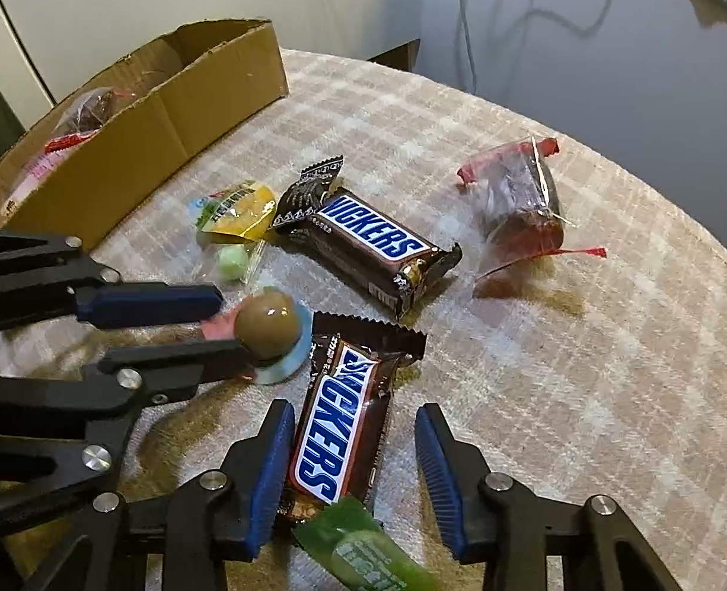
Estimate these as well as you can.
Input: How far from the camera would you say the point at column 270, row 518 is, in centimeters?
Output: The point at column 270, row 518 appears at a camera distance of 7.6cm.
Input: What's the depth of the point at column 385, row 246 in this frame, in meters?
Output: The z-distance from the camera to the point at column 385, row 246 is 0.137m.
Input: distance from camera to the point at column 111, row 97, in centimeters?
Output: The point at column 111, row 97 sits 19.9cm from the camera.
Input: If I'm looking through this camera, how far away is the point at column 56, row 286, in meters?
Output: From the lens, the point at column 56, row 286 is about 0.097m away.
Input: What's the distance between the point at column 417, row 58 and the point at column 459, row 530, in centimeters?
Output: The real-world distance between the point at column 417, row 58 and the point at column 459, row 530 is approximately 81.3cm.
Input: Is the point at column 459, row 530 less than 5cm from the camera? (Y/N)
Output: N
